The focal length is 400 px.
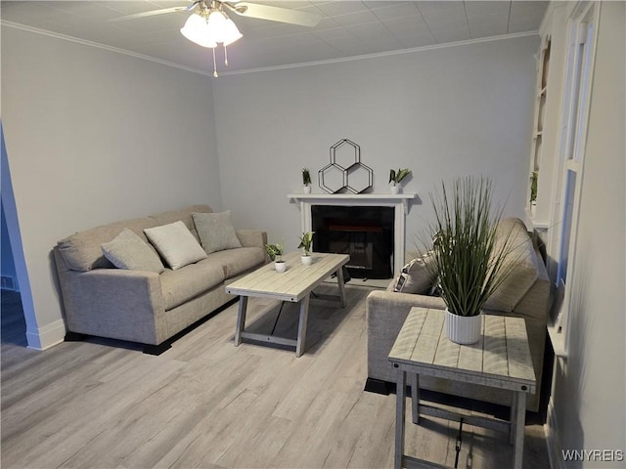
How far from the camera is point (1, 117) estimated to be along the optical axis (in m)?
2.82

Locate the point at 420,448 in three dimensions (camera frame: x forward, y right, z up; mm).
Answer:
(1952, 524, -1050)

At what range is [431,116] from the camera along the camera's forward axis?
414 cm

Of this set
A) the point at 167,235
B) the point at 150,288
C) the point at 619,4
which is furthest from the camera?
the point at 167,235

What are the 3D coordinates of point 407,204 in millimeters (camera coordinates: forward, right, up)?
(4359, 1031, 326)

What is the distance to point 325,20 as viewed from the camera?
298 cm

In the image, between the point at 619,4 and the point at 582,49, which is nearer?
the point at 619,4

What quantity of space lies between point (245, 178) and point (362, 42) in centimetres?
220

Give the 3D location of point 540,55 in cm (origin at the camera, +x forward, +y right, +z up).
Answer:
(342, 195, 154)

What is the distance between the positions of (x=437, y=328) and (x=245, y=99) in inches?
157

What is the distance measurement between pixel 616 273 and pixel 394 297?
47.4 inches

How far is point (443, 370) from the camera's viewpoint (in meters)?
1.52

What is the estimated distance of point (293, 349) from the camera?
303 centimetres

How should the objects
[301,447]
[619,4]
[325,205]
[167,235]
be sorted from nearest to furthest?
[619,4], [301,447], [167,235], [325,205]

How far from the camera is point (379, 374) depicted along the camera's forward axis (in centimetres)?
239

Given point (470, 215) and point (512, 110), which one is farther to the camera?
point (512, 110)

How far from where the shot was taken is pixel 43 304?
3152 millimetres

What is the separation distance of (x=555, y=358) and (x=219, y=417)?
1.81 meters

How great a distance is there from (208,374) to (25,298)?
5.37ft

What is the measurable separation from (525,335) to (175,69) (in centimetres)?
427

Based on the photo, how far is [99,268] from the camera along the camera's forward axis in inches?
126

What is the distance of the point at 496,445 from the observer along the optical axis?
1963 millimetres
